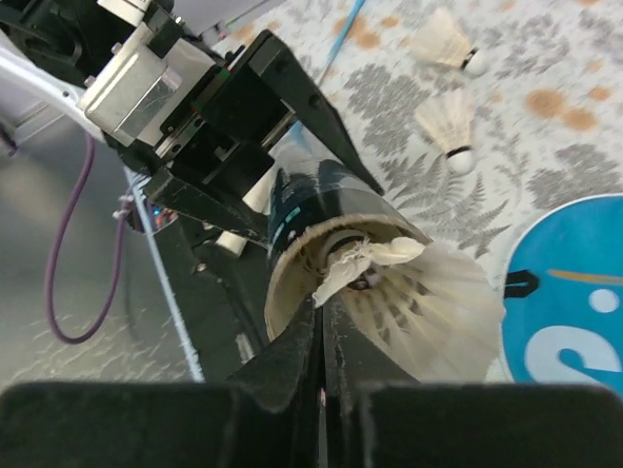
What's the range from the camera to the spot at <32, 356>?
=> 56.1cm
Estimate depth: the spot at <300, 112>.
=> 27.1cm
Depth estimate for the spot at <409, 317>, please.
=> 18.3cm
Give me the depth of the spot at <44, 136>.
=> 72.3cm
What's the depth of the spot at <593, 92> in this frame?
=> 47.8cm
